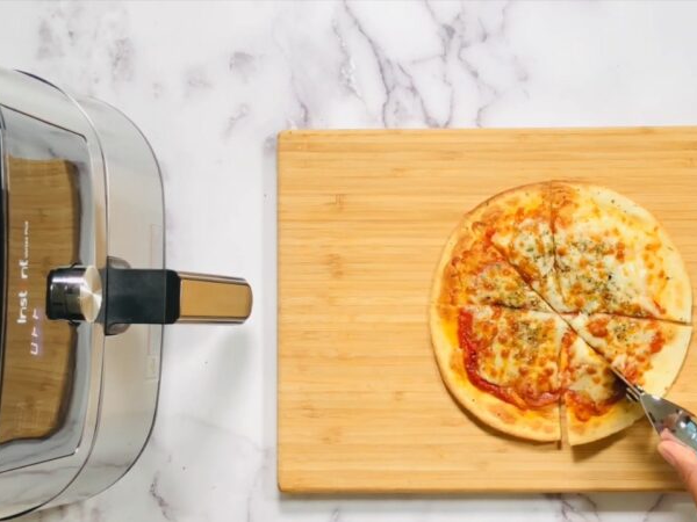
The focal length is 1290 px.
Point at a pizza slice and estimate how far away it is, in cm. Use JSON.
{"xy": [616, 256], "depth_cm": 99.1}
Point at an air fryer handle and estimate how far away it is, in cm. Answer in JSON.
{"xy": [172, 298], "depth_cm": 81.7}
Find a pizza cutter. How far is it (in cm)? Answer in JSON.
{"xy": [670, 419], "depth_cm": 96.4}
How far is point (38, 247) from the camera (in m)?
0.813
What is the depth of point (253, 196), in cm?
105.3
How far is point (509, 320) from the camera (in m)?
1.002
